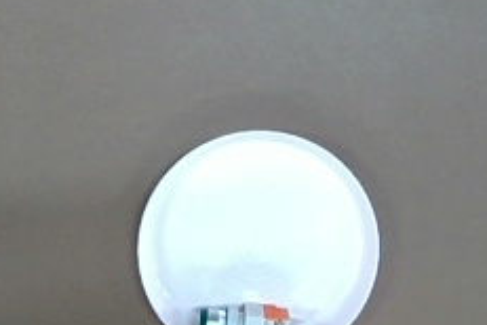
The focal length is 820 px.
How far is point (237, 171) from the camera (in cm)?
63.3
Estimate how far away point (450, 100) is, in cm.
62.1
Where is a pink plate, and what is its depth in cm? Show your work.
Pixel: (260, 222)
Edges: (138, 250), (380, 250)
Apparent size = 380 − 138 = 242 px
Physical size ≈ 18.8 cm
Distance = focal length × physical size / apparent size = 820 × 18.8 / 242 = 63.7 cm
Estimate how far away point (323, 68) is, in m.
0.62
